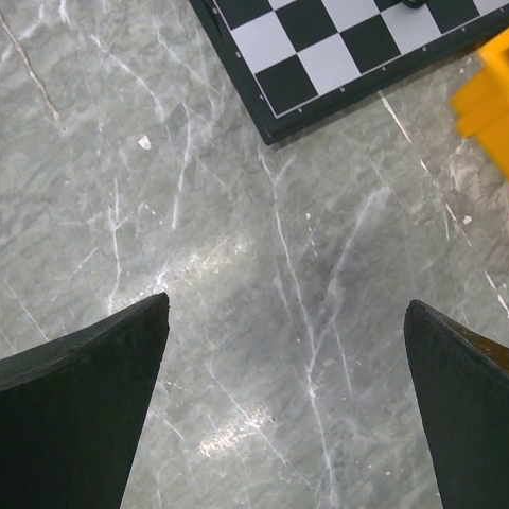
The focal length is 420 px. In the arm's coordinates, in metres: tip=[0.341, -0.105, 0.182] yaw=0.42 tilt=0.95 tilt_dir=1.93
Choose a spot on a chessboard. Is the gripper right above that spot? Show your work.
Chessboard: at (301, 58)
Where the gripper would land: (278, 295)
Offset right in the image ≈ 0.014 m
Offset up in the image ≈ 0.174 m
Image right, in the arm's axes = (cos(yaw), sin(yaw)) = (cos(0.42), sin(0.42)) = (0.913, 0.408)
Image up, in the arm's axes = (-sin(yaw), cos(yaw)) = (-0.408, 0.913)
Move = offset right × image right + offset up × image up = 0.014 × (0.913, 0.408) + 0.174 × (-0.408, 0.913) = (-0.058, 0.165) m
New position = tip + move = (0.341, -0.105) + (-0.058, 0.165) = (0.283, 0.060) m
Distance to move = √((-0.058)² + 0.165²) = 0.175 m
Lined up (within 0.02 m)? 0.175 ≥ 0.02, so no
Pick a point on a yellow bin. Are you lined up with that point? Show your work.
Yellow bin: at (497, 106)
Where the gripper would land: (278, 295)
Offset right in the image ≈ 0.151 m
Offset up in the image ≈ 0.134 m
Image right, in the arm's axes = (cos(yaw), sin(yaw)) = (cos(0.42), sin(0.42)) = (0.913, 0.408)
Image up, in the arm's axes = (-sin(yaw), cos(yaw)) = (-0.408, 0.913)
Move = offset right × image right + offset up × image up = 0.151 × (0.913, 0.408) + 0.134 × (-0.408, 0.913) = (0.083, 0.184) m
New position = tip + move = (0.341, -0.105) + (0.083, 0.184) = (0.424, 0.079) m
Distance to move = √(0.083² + 0.184²) = 0.202 m
Lined up (within 0.02 m)? 0.202 ≥ 0.02, so no
